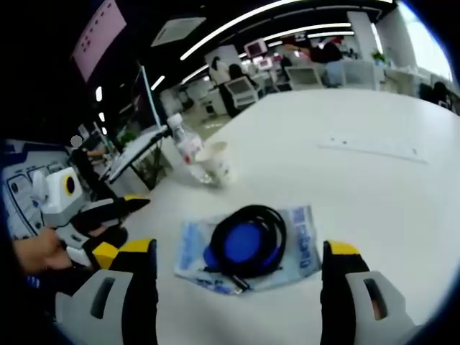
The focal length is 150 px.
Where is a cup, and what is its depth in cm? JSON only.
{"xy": [208, 161], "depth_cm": 28.4}
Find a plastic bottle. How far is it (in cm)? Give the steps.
Location: (187, 140)
Edges: (180, 154), (202, 143)
Span in the image = sqrt((202 - 180)**2 + (154 - 143)**2) = 25 px
Physical span ~ 5.4 cm
Depth = focal length * physical span / span in the image = 150 * 5.4 / 25 = 32.4 cm
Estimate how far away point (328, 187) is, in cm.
22.1
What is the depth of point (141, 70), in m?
0.341
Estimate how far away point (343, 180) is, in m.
0.216
